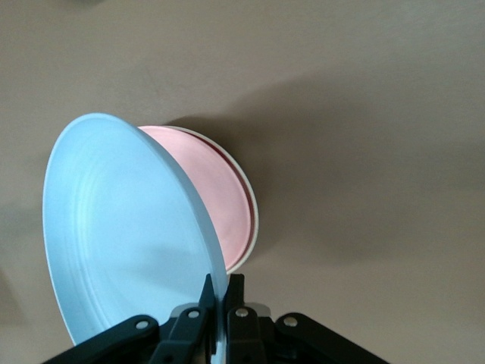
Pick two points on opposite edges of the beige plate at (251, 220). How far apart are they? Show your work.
Actual size ≈ 15.1 cm
Edges: (177, 127), (252, 249)
Size in pixels = √((252 − 177)² + (249 − 127)²) = 143 px
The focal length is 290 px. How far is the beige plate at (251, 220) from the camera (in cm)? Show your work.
Distance = focal length × actual size ÷ size in pixels = 290 × 15.1 ÷ 143 = 30.6 cm
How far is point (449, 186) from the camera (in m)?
0.277
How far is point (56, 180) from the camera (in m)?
0.223
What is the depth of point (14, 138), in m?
0.404
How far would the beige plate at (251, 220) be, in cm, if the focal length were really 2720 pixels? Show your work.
Distance = focal length × actual size ÷ size in pixels = 2720 × 15.1 ÷ 143 = 287.2 cm
